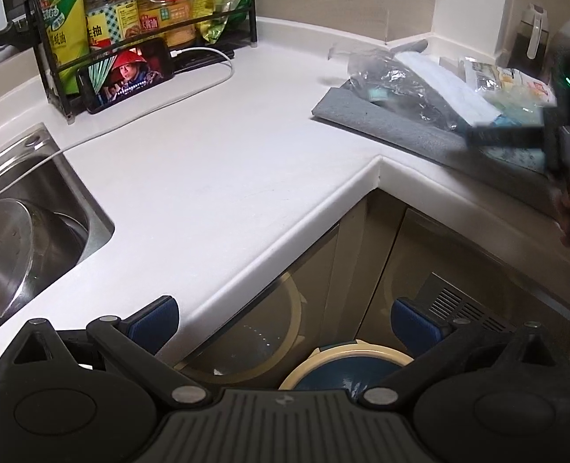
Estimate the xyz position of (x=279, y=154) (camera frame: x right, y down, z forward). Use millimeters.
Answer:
(-5, -76, 322)

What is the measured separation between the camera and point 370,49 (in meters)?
0.452

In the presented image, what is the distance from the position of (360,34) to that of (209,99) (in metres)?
0.268

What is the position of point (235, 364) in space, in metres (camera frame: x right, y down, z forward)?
(-0.051, 0.137, 0.317)

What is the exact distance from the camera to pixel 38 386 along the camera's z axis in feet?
0.168

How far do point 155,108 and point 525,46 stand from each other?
68.9 centimetres

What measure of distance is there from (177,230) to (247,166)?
96mm

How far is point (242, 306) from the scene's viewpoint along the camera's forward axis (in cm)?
23.8

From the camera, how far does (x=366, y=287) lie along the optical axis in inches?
19.47

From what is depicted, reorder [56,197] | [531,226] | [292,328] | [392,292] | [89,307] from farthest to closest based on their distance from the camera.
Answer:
[392,292] → [292,328] → [56,197] → [531,226] → [89,307]

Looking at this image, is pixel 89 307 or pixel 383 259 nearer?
pixel 89 307

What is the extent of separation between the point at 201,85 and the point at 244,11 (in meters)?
0.207

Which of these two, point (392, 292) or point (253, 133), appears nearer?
point (253, 133)

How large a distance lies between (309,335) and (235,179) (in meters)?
0.300

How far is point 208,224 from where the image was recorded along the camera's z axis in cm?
26.0

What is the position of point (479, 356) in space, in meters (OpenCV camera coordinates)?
(0.056, 0.037, 0.079)

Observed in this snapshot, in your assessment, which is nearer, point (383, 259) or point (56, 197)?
point (56, 197)

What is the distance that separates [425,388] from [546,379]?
3.1 centimetres

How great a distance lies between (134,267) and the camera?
23.0cm

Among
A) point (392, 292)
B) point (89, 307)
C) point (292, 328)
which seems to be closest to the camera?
point (89, 307)

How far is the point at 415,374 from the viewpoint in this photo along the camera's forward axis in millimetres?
68

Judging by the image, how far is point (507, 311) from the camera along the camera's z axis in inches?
12.49

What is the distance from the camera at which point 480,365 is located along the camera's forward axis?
0.079 metres
